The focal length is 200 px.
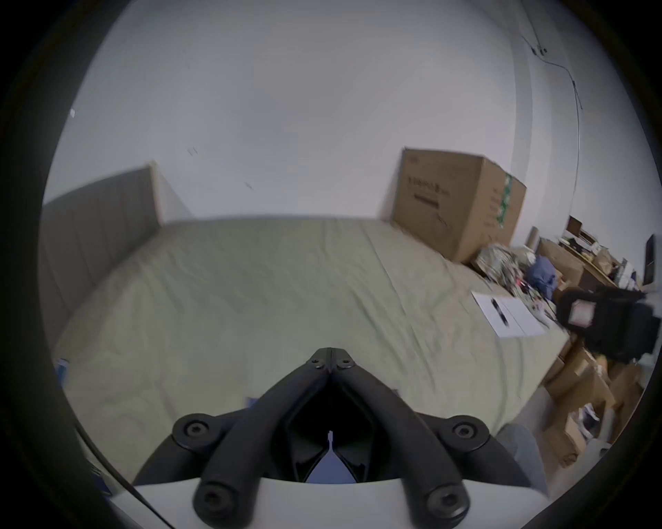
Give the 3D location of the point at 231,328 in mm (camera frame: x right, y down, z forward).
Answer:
(-215, 137, 374)

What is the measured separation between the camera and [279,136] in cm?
87.5

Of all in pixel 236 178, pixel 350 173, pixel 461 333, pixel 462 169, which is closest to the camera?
pixel 461 333

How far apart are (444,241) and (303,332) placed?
31.42 inches

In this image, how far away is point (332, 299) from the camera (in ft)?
1.640

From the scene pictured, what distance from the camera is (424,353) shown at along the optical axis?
14.31 inches

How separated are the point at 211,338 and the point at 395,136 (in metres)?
1.331

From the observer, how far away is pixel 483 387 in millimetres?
271

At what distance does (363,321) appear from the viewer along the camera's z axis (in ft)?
1.444

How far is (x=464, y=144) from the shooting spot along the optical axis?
107.0 cm

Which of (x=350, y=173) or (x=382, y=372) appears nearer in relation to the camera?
(x=382, y=372)

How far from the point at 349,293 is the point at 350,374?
0.454 metres

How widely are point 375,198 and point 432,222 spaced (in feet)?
1.389

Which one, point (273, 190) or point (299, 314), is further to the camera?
point (273, 190)

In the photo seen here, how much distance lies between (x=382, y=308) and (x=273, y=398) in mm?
455

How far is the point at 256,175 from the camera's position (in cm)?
95.3

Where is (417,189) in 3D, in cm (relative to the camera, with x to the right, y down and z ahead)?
(49.4, -43.6, 100.7)

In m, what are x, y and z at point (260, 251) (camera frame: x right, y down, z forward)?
(-0.263, -0.049, 0.697)

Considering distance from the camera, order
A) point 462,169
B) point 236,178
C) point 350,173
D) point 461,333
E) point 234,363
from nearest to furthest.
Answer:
point 234,363 < point 461,333 < point 462,169 < point 236,178 < point 350,173

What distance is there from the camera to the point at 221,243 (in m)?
0.738

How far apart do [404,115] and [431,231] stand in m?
0.764

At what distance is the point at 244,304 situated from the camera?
1.460 feet

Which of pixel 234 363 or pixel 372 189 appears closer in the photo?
pixel 234 363
